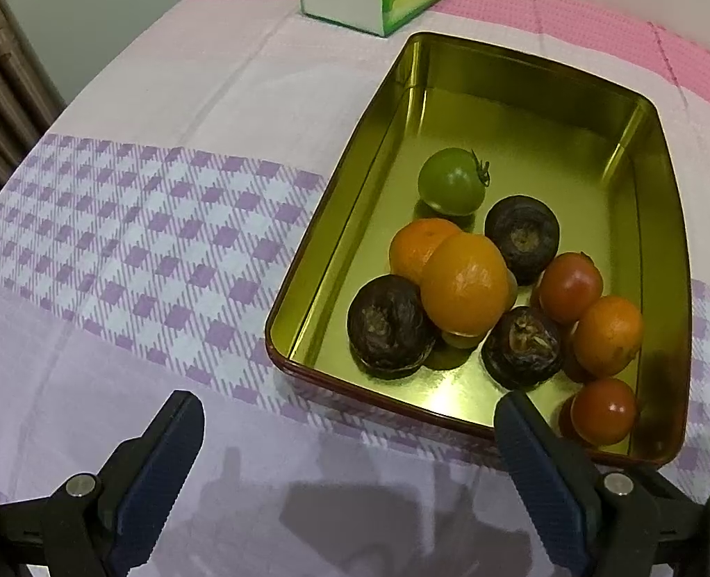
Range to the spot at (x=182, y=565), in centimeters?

15.5

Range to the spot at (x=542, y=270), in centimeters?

20.2

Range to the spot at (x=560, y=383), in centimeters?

18.8

